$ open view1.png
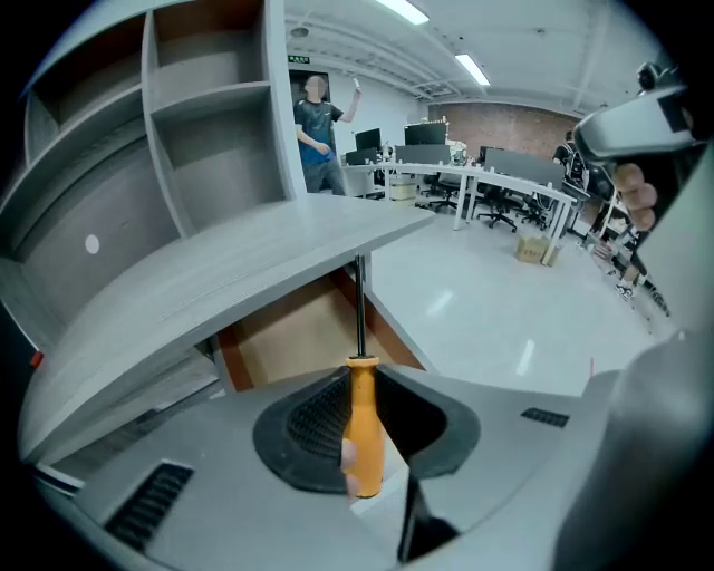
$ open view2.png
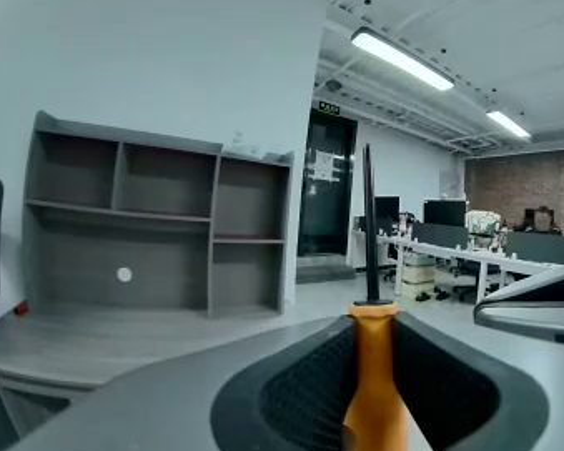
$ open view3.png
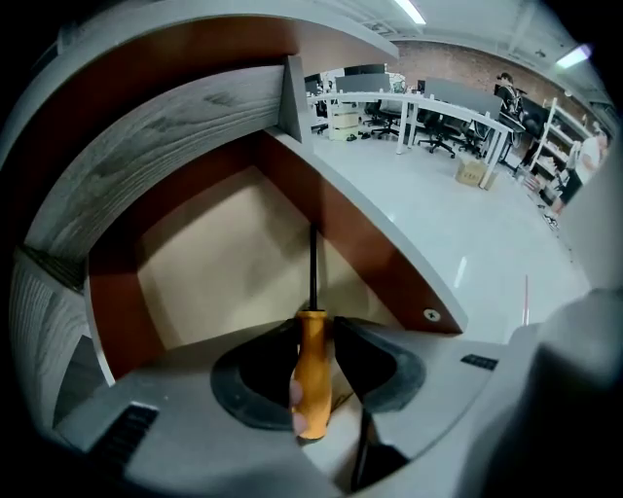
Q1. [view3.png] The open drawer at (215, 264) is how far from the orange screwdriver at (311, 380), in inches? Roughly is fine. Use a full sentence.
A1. Measured point to point, the orange screwdriver at (311, 380) and the open drawer at (215, 264) are 5 inches apart.

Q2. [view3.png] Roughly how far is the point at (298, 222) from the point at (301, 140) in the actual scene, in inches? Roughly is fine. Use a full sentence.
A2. The point at (301, 140) lies at a distance from the point at (298, 222) of about 3 inches.

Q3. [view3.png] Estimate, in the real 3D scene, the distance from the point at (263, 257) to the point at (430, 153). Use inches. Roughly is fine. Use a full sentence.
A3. From the point at (263, 257) to the point at (430, 153) it is 112 inches.

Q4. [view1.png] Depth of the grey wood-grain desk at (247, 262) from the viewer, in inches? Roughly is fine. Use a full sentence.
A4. The range from the camera to the grey wood-grain desk at (247, 262) is 5 inches.

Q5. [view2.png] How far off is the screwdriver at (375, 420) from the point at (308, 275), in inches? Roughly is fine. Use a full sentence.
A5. The vector from the point at (308, 275) to the screwdriver at (375, 420) has a length of 147 inches.

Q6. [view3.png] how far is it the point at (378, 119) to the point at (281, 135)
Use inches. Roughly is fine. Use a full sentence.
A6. The vector from the point at (378, 119) to the point at (281, 135) has a length of 168 inches.

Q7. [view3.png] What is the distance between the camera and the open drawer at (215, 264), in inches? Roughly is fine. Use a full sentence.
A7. The camera sees the open drawer at (215, 264) at a depth of 4 inches.

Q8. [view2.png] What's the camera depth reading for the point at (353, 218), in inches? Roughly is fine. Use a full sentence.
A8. From where the picture was taken, the point at (353, 218) is about 164 inches away.

